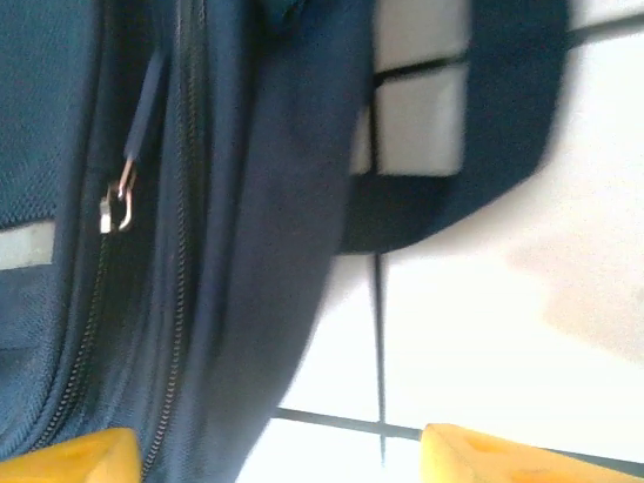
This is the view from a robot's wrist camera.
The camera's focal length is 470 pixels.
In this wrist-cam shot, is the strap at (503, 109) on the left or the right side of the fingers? right
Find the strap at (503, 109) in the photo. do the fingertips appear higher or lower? lower
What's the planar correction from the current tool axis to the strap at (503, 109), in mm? right 54; up 59
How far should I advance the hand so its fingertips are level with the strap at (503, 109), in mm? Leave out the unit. 49
